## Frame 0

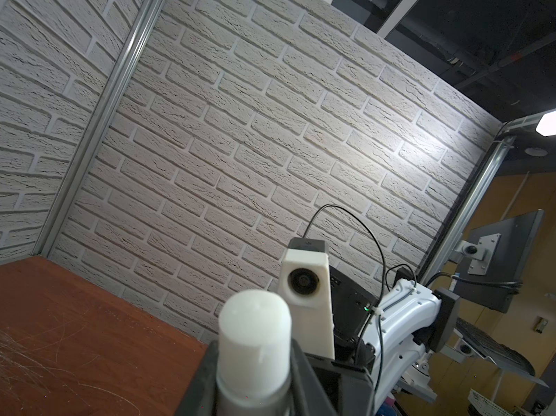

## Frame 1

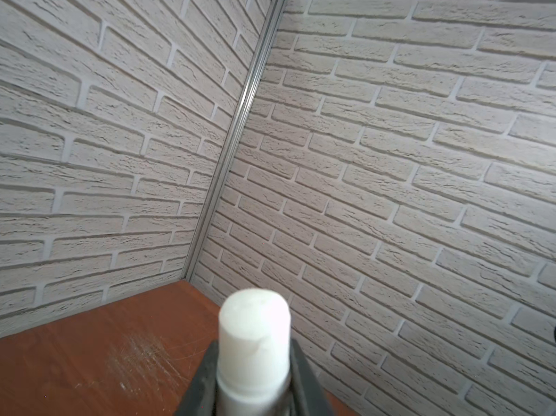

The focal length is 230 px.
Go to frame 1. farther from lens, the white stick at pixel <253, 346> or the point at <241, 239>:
the point at <241, 239>
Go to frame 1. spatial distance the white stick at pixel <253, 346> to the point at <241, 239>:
0.698 m
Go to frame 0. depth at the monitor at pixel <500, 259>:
0.650 m
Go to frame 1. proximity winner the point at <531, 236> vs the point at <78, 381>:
the point at <78, 381>
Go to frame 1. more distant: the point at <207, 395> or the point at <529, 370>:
the point at <529, 370>
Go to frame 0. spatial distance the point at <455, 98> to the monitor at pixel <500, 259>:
0.426 m
